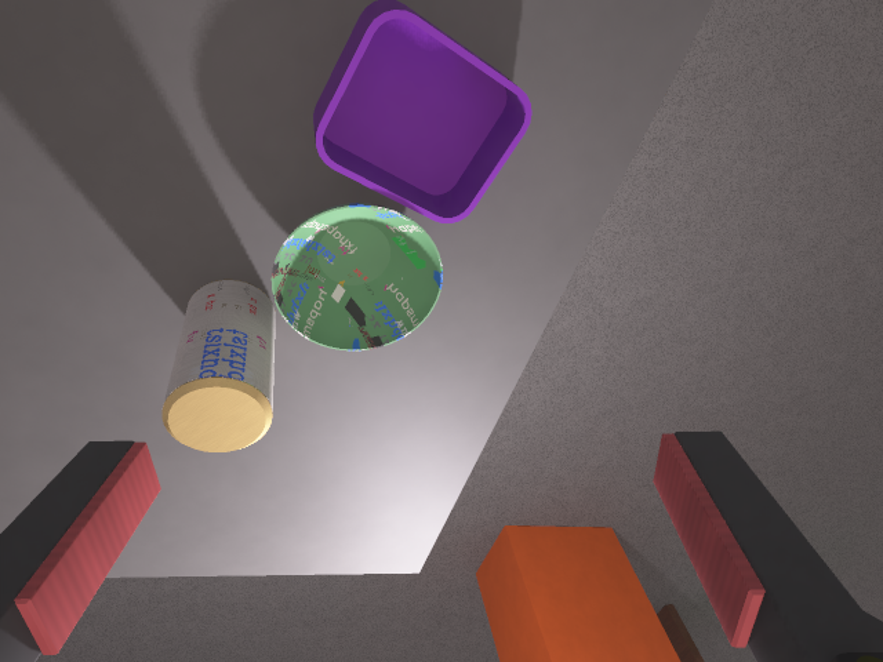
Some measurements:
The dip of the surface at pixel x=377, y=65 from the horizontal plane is 0 degrees.
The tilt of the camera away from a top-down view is 39 degrees.
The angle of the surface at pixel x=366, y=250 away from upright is 90 degrees.
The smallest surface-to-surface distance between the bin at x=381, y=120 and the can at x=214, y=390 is 12.4 centimeters.
